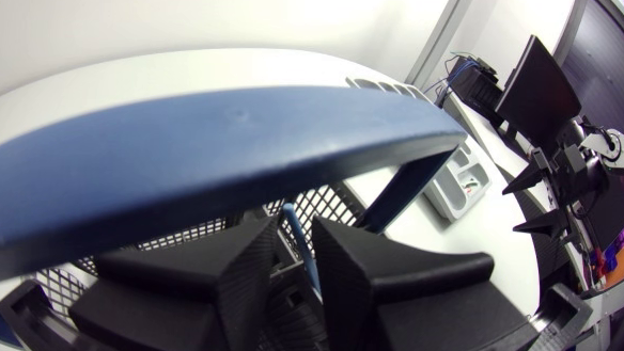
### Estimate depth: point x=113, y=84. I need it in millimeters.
311 millimeters

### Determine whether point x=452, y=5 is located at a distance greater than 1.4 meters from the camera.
No

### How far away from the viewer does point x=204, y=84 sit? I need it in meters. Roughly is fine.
0.39 meters

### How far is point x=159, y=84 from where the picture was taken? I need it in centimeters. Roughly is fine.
35 centimeters

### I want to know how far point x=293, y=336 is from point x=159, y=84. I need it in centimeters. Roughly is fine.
44 centimeters

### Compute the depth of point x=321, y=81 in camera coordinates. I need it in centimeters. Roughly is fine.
56 centimeters

